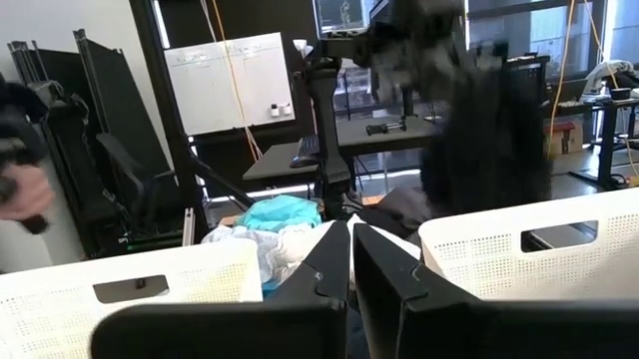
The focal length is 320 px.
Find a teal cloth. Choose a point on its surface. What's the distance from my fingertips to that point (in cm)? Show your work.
Where the fingertips would meet: at (354, 235), depth ≈ 10.9 cm
Teal cloth: at (285, 210), depth ≈ 79.2 cm
Forward = object depth − fingertip depth = 79.2 − 10.9 = 68.3 cm
Right of the fingertips ≈ -10.4 cm
Down from the fingertips ≈ 5.6 cm
Distance = √(forward² + right² + down²) = √(68.3² + (-10.4)² + 5.6²) = 69.3 cm
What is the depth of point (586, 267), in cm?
35.0
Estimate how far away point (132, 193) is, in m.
2.222
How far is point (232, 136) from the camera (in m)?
3.484
